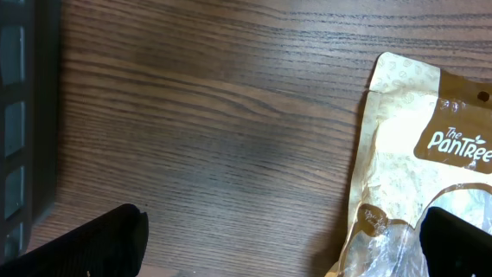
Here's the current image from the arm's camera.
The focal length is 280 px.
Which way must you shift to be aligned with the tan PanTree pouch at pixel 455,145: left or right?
right
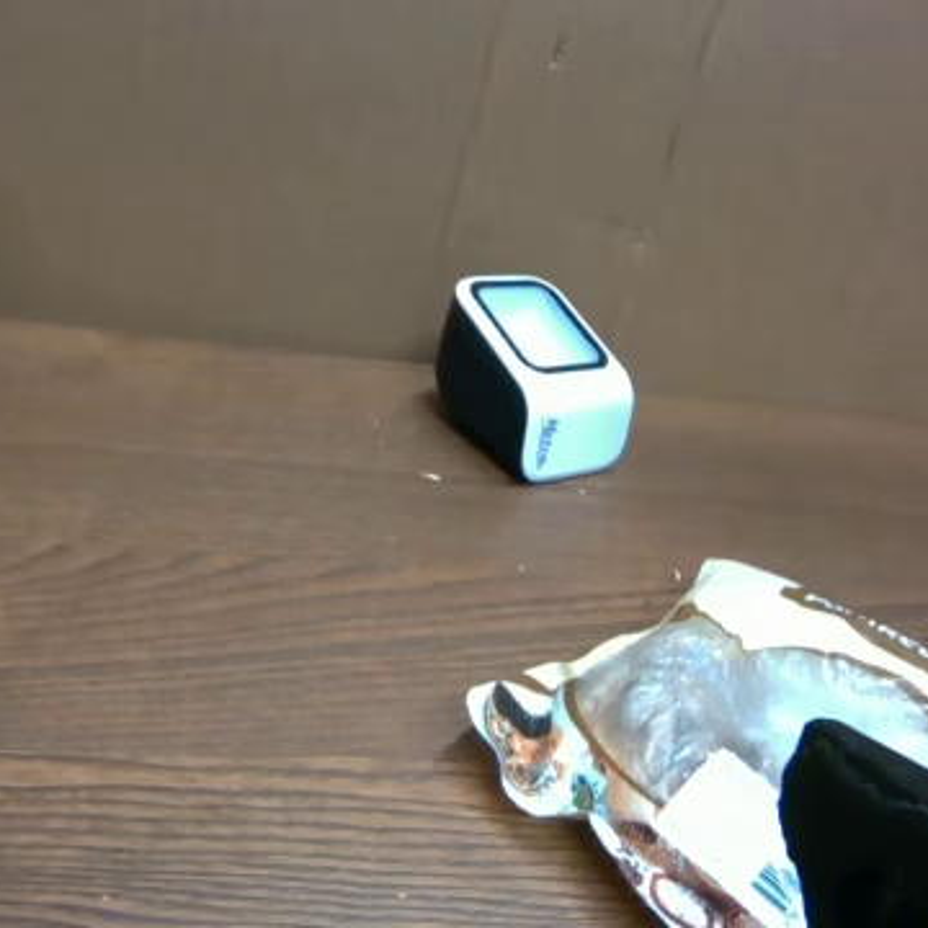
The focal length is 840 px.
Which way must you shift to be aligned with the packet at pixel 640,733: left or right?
right
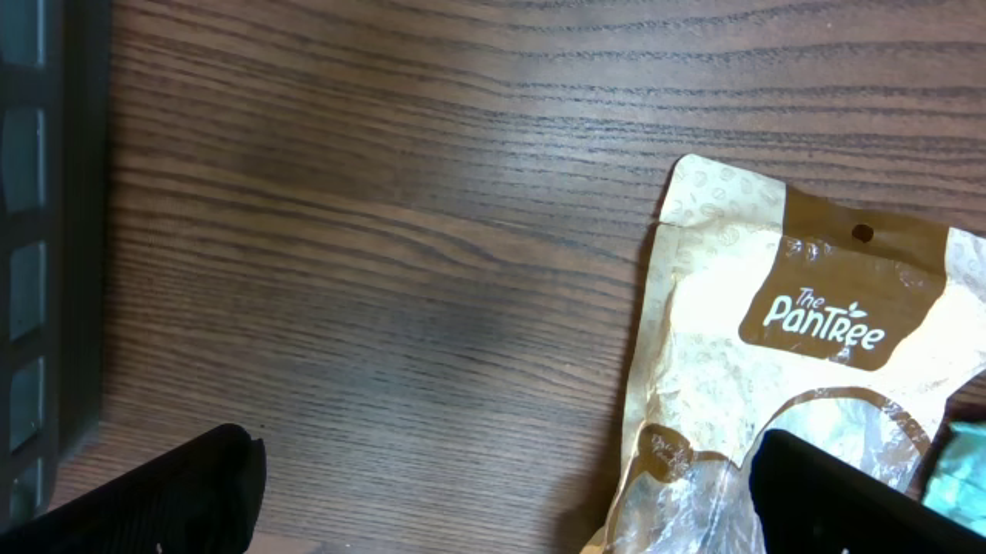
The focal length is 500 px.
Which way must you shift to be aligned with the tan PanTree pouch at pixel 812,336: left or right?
right
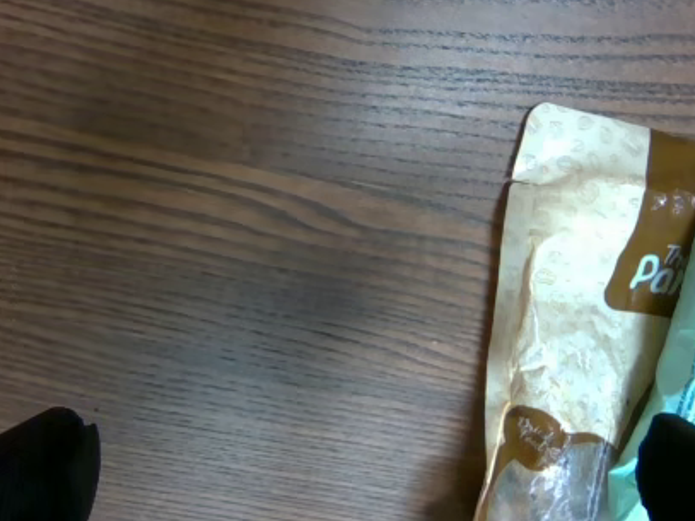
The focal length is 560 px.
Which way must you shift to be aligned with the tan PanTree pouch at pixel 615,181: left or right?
right
